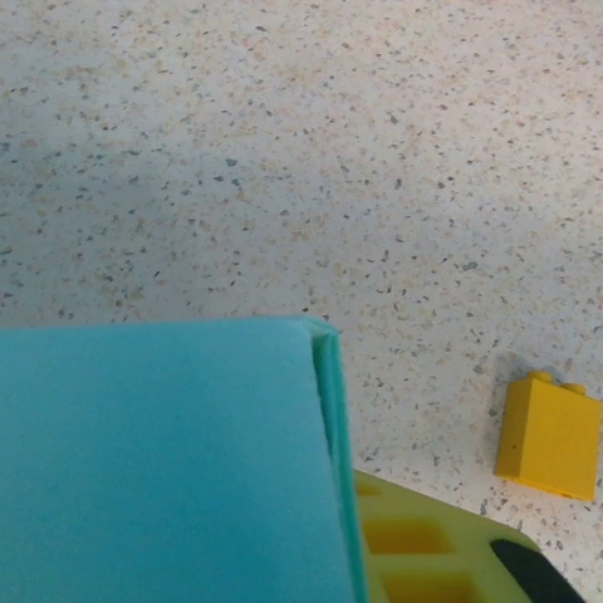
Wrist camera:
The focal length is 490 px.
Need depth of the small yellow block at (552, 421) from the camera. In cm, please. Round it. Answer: Maybe 18 cm.
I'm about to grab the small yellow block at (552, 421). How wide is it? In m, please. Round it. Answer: Around 0.03 m, I'd say.
